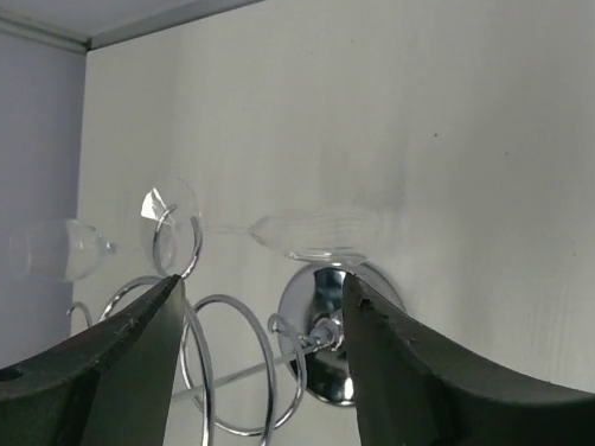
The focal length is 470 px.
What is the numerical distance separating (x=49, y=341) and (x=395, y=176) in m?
0.765

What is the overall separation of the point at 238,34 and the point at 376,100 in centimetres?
22.2

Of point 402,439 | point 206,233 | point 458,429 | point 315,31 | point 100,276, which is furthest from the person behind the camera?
point 100,276

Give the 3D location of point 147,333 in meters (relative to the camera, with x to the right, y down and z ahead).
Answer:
(-0.032, 0.024, 0.099)

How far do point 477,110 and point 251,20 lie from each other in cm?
30.2

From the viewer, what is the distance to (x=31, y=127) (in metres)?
0.805

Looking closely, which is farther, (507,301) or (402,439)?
(507,301)

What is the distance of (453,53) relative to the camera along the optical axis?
40.3 cm

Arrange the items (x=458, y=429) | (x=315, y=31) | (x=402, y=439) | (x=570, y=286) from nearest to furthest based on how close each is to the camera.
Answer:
(x=458, y=429) → (x=402, y=439) → (x=570, y=286) → (x=315, y=31)

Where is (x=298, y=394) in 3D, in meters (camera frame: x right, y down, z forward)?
(0.000, 0.180, 0.488)

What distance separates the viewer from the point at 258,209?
0.544 m

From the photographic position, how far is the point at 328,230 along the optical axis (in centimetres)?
48.2

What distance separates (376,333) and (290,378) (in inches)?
17.09

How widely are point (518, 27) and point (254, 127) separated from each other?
0.291 m

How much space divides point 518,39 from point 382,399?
0.362 meters

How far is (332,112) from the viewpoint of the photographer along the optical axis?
48.1 cm

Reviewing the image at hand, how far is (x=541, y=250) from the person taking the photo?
36.1 centimetres

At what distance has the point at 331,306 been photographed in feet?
1.498

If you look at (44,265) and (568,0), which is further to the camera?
(44,265)

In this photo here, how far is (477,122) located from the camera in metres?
0.391

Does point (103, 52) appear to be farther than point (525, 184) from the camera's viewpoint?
Yes

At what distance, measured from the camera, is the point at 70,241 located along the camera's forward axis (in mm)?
547

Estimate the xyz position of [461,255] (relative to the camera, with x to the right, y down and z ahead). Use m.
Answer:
(0.138, 0.027, 0.398)
